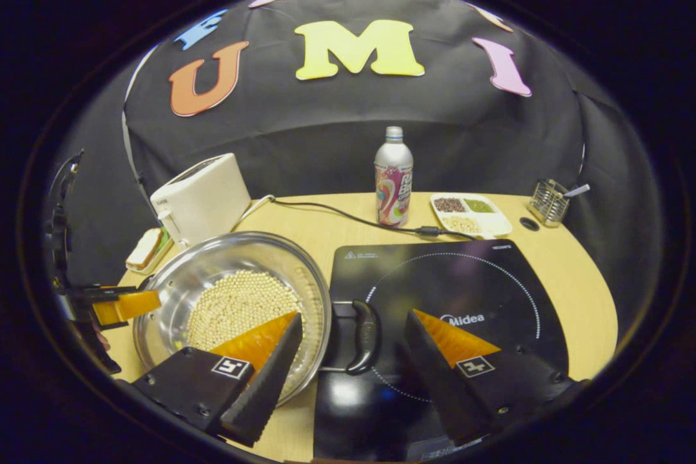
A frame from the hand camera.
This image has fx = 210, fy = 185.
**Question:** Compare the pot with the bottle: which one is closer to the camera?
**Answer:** The pot and the bottle differ in depth, and the closer of them is the pot.

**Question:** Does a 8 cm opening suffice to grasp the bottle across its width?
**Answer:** Yes.

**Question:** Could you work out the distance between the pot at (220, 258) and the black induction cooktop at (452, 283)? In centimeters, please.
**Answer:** In the real scene, the pot and the black induction cooktop are separated by 31.4 cm, point to point.

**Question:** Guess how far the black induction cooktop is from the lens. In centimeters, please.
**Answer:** The range from the camera to the black induction cooktop is 21.5 cm.

